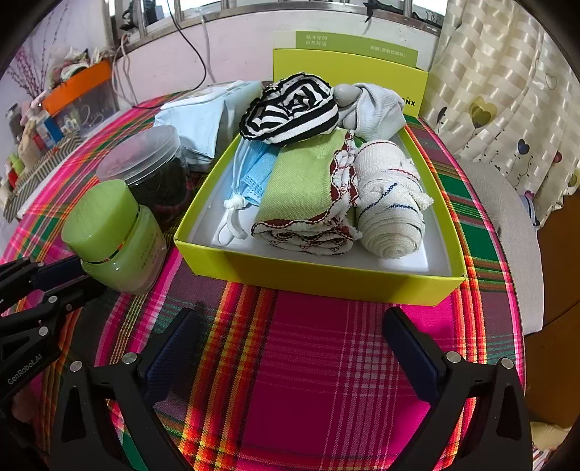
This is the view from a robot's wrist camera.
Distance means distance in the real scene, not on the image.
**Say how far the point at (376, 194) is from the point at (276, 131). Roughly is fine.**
Around 7 cm.

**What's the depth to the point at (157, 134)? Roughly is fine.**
Around 13 cm.

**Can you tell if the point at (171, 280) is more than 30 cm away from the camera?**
No.

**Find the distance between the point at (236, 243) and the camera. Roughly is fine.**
Around 14 cm.

